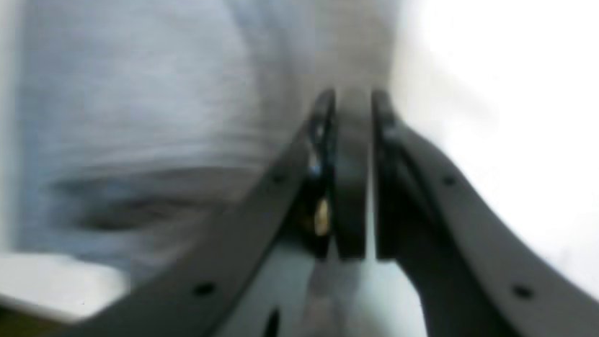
| pixel <63, 31> depth beyond pixel <497, 137> | 6.9 centimeters |
| pixel <287, 214> observed depth | 7.8 centimeters |
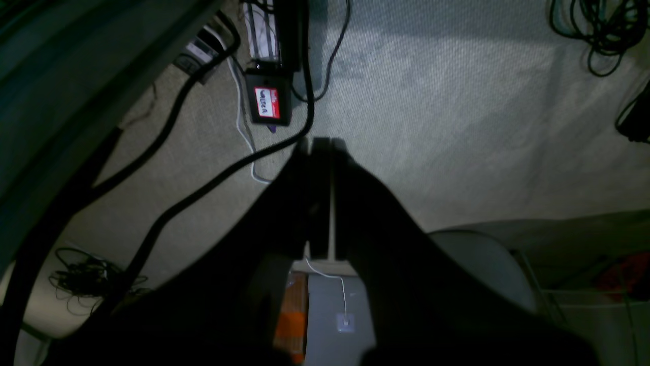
| pixel <529, 29> observed depth | 57.2 centimeters |
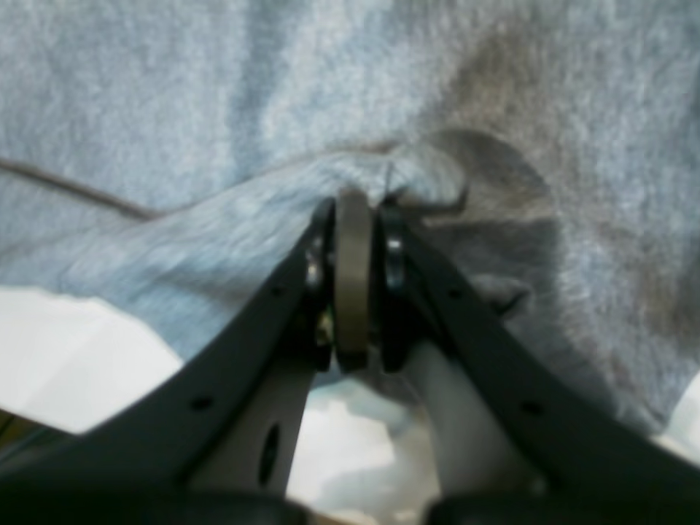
| pixel <370, 139> observed depth | 13.0 centimeters |
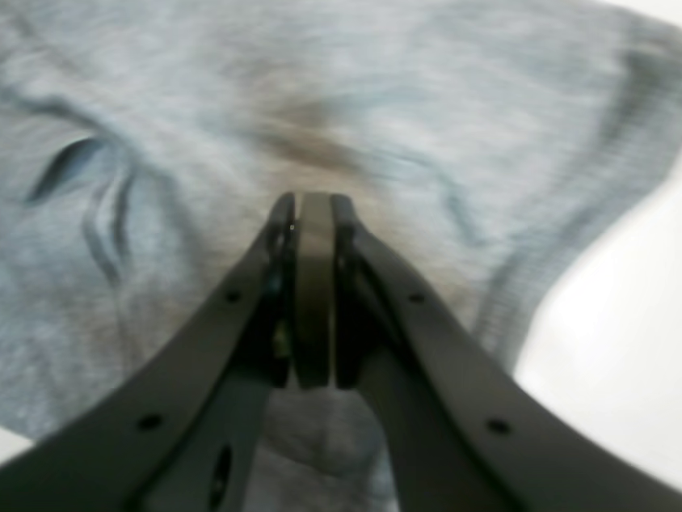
| pixel <290, 150> observed depth | 16.9 centimeters |
